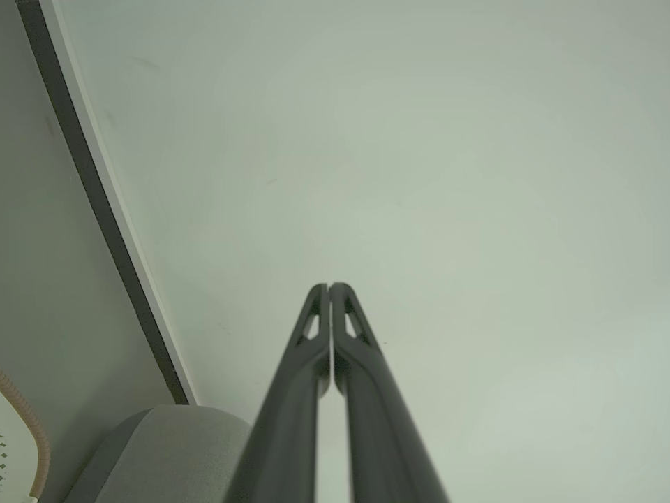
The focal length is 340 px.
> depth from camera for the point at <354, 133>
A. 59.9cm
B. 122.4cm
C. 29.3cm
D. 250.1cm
A
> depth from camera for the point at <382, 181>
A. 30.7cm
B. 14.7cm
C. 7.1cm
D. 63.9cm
D
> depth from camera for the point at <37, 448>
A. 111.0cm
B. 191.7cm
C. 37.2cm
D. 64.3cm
C
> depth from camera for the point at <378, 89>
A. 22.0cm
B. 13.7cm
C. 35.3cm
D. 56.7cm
D
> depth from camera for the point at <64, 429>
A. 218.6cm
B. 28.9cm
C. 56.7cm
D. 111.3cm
C
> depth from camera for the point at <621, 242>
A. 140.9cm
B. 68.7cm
B
